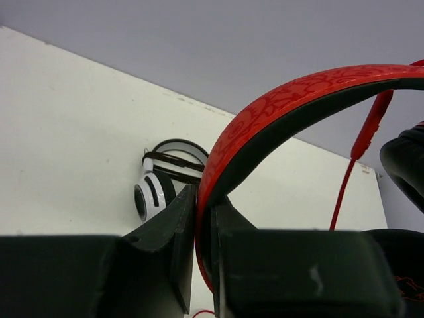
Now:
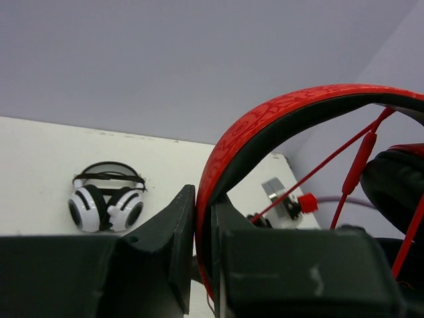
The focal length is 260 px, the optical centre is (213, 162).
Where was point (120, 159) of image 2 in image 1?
[194, 138]
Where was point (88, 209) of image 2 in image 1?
[155, 204]
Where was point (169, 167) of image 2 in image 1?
hidden
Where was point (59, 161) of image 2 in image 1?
[131, 125]
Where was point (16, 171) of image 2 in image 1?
[85, 128]
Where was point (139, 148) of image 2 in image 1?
[217, 126]
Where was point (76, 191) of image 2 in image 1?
[146, 177]
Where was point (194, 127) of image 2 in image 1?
hidden
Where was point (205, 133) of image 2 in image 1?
hidden
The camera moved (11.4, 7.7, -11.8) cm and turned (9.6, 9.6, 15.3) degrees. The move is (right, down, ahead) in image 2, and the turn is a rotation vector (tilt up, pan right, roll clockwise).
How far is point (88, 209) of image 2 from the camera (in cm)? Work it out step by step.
In image 1: (155, 204)
Lens distortion: small
Corrected for the turn = (155, 204) rotated by (-9.6, -9.6, -15.3) degrees = (124, 275)
Shift in y = 275 − 209 = 66 px
Pixels from centre = 275 − 162 = 113 px
Depth = (focal length × move down − pixels from centre × move ahead) ÷ shift = (260 × 7.7 − 113 × (-11.8)) ÷ 66 = (2002 − (-1333.4)) ÷ 66 = 3335.4 ÷ 66 = 50.5 cm
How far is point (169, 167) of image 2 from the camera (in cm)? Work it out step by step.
In image 1: hidden, so can't triangulate
Depth by eye ≈ 77.9 cm
